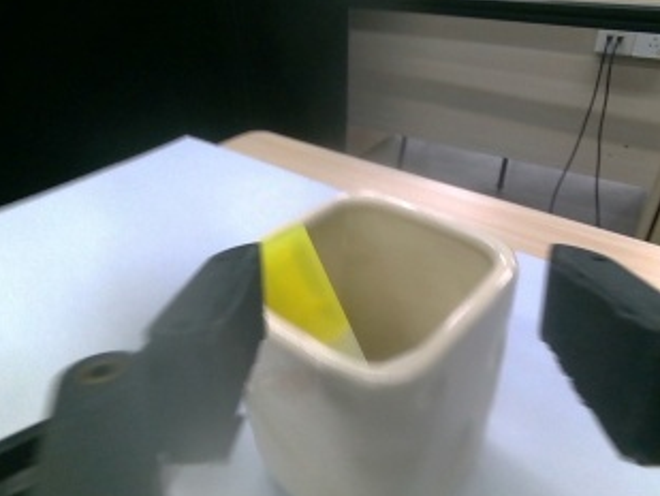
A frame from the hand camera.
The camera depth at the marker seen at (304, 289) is 0.153 m.
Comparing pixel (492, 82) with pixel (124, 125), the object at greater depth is pixel (492, 82).
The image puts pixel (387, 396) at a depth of 0.113 m.
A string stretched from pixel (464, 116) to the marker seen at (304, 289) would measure 1.402 m.
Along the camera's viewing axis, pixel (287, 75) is 1.044 m out.
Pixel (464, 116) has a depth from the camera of 1.419 m.
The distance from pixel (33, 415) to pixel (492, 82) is 1.362 m.
